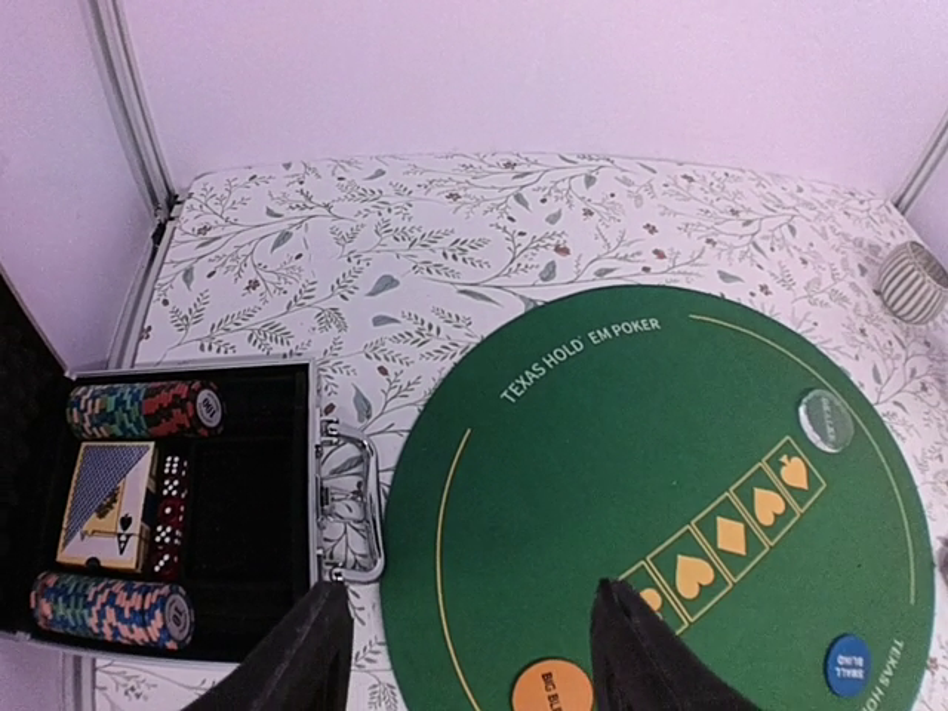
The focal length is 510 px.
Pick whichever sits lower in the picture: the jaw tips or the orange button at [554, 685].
The orange button at [554, 685] is lower in the picture.
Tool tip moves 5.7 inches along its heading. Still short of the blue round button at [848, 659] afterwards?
No
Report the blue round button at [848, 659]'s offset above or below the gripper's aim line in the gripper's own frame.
Move 0.227 metres down.
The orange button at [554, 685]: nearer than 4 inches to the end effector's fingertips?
No
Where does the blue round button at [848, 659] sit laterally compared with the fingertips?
Approximately 0.279 metres right.
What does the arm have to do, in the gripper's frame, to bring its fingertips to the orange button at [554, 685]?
Move 0.050 metres right, 0.201 metres down and 0.080 metres forward.
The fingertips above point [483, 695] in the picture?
Yes.
